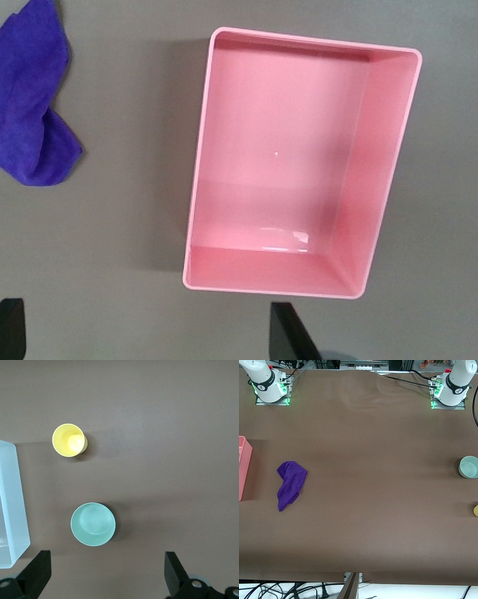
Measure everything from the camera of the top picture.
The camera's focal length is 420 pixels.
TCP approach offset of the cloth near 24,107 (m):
0.393
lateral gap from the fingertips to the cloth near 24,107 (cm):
left: 18.8
